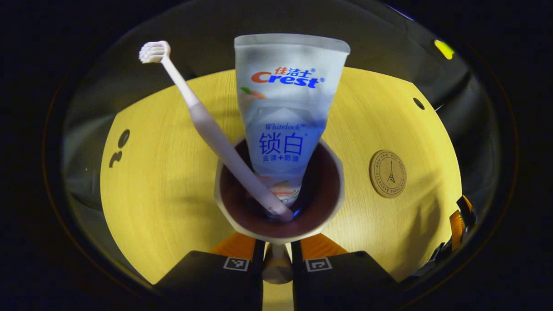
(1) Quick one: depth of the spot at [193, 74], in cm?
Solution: 23.5 centimetres.
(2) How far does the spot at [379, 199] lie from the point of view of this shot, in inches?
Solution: 7.0 inches.
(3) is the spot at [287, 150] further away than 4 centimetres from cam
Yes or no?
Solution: Yes.
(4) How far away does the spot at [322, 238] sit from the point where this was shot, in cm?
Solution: 8.7 centimetres.
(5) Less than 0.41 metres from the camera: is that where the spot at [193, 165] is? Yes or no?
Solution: Yes.
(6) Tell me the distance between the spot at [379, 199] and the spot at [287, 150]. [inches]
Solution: 8.1 inches.
